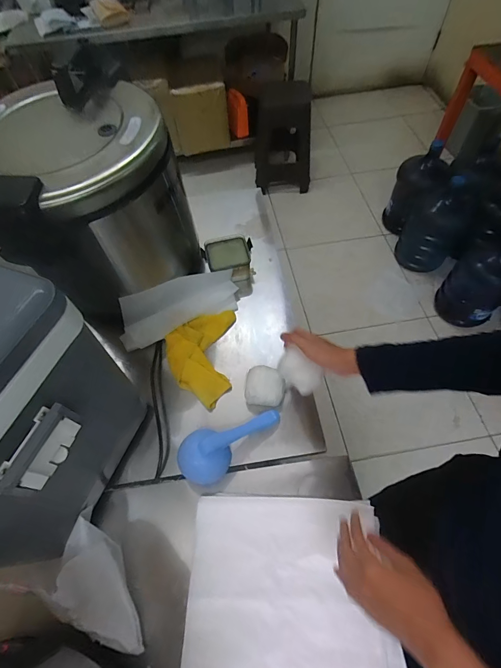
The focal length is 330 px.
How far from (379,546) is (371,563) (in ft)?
0.109

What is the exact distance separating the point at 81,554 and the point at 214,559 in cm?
21.1

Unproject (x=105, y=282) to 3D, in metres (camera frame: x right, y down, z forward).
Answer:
(-0.316, -0.111, 0.715)

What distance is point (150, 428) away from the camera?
2.281ft

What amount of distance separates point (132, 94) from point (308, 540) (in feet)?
2.891

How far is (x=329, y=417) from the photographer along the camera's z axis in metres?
1.531

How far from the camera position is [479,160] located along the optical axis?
1.849 metres

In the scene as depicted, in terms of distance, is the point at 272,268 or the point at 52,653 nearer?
the point at 52,653

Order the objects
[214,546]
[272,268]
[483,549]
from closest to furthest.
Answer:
[483,549] → [214,546] → [272,268]

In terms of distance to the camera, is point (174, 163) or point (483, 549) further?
point (174, 163)

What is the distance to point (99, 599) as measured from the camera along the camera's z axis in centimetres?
50.8

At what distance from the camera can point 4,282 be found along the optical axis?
1.660ft

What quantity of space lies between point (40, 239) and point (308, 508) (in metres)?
0.675

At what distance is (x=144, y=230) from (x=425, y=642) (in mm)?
784

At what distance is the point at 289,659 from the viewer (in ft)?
1.595

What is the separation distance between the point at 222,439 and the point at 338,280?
149.7cm

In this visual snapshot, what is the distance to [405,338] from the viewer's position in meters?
1.780

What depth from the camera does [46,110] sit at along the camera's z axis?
621 millimetres

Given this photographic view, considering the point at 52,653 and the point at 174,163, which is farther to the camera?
the point at 174,163

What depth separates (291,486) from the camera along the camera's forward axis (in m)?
0.612

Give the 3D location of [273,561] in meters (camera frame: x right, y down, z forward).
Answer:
(0.038, 0.378, 0.546)

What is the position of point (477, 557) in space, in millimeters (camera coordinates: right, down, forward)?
(291, 286, 421)

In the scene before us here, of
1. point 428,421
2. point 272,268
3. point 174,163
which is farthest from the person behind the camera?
point 428,421
